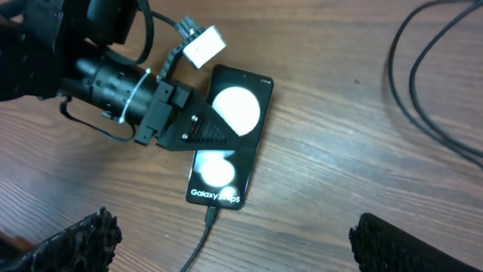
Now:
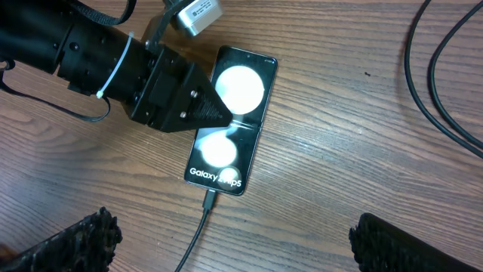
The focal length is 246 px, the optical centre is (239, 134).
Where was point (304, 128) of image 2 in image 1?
[301, 130]
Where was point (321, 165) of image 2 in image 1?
[316, 163]
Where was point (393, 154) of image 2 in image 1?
[380, 152]
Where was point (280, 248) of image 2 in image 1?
[279, 239]
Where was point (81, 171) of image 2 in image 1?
[96, 170]
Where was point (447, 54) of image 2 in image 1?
[426, 65]
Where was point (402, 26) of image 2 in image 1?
[386, 40]
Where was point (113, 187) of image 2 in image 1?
[126, 184]
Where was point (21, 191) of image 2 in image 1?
[41, 188]
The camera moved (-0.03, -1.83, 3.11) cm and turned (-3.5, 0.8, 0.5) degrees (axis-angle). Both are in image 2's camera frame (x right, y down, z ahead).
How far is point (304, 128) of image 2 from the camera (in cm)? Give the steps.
Same point in image 1: (301, 130)
Lens distortion: small
Without the rotation = (301, 130) rotated by (3.5, -0.8, -0.5) degrees = (297, 114)
Shift in y = 114 - 128 = -14 px
Pixels from centre = 114 - 134 = -20 px
Depth = (focal length × move down - pixels from centre × move ahead) / shift = (246 × (-1.83) - (-20) × 3.11) / (-14) = (-450.18 - (-62.2)) / (-14) = -387.98 / (-14) = 27.7 cm
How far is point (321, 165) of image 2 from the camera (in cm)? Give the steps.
Same point in image 1: (316, 163)
Lens distortion: small
Without the rotation = (316, 163) rotated by (3.5, -0.8, -0.5) degrees = (312, 147)
Shift in y = 147 - 165 = -18 px
Pixels from centre = 147 - 134 = 13 px
Depth = (focal length × move down - pixels from centre × move ahead) / shift = (246 × (-1.83) - 13 × 3.11) / (-18) = (-450.18 - 40.43) / (-18) = -490.61 / (-18) = 27.3 cm
